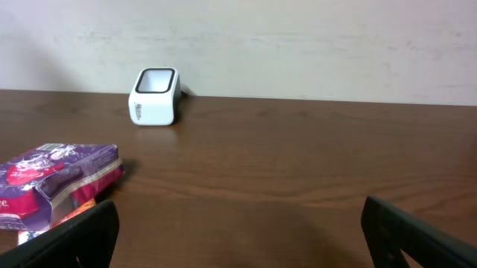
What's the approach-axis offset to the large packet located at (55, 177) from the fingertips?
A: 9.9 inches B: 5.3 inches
B
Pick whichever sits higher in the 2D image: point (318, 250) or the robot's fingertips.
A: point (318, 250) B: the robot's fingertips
B
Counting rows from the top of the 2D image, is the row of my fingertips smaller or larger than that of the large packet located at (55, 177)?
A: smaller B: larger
B
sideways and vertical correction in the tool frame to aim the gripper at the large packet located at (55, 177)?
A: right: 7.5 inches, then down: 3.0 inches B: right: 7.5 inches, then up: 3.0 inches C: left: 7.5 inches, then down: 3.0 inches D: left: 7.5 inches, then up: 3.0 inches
C
